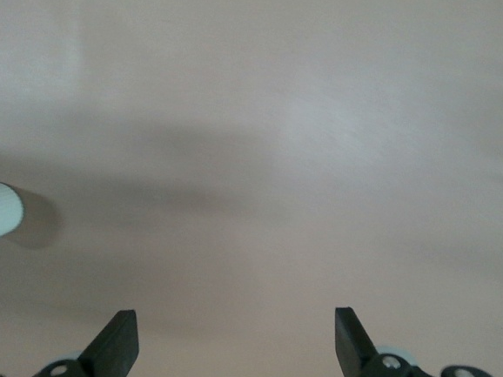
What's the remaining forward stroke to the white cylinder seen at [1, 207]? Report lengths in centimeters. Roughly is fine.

27 centimeters

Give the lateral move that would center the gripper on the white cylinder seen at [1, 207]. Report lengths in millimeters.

321 millimeters to the left

